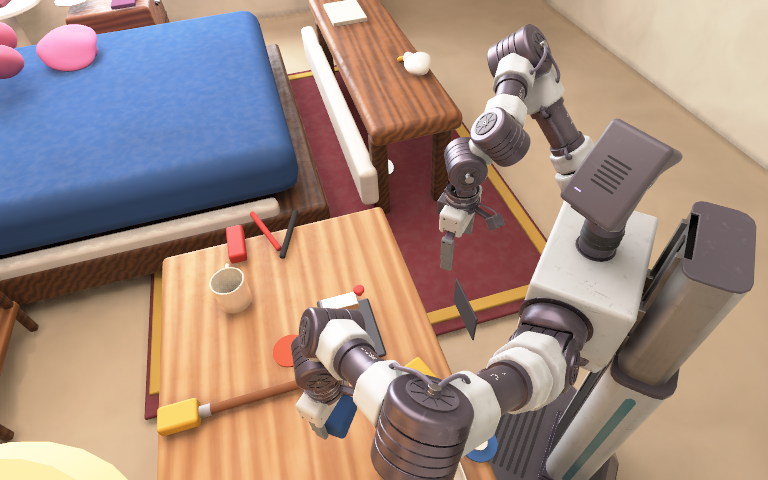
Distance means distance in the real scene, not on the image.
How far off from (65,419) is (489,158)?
6.426 feet

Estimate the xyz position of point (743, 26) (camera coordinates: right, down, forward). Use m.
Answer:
(1.939, -1.152, 2.547)

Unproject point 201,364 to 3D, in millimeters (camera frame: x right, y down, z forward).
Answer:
(-459, 313, 1188)

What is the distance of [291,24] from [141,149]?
2.543 metres

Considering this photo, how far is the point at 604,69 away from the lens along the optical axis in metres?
3.390

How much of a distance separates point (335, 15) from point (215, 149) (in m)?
1.205

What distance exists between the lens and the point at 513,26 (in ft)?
12.797

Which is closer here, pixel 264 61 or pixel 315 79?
pixel 264 61

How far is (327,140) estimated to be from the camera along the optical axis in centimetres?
293.7

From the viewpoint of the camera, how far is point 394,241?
1435mm

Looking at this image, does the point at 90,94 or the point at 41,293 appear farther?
the point at 90,94

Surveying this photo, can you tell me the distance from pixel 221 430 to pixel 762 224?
2.644 meters

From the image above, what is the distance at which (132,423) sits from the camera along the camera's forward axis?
1.830m

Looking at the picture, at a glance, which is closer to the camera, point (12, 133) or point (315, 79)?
point (12, 133)

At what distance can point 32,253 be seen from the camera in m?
2.014

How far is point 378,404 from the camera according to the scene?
0.528 metres

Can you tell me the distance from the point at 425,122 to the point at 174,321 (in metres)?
1.291

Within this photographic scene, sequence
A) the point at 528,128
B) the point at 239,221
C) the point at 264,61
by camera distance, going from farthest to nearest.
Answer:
the point at 528,128
the point at 264,61
the point at 239,221

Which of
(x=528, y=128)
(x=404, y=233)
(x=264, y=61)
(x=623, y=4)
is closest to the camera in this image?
(x=404, y=233)

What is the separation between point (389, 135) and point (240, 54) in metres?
1.160

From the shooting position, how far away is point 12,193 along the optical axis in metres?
1.911

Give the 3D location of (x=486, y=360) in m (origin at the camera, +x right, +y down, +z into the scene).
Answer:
(0.420, 0.494, 1.937)

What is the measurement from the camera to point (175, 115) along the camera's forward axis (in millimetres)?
2235
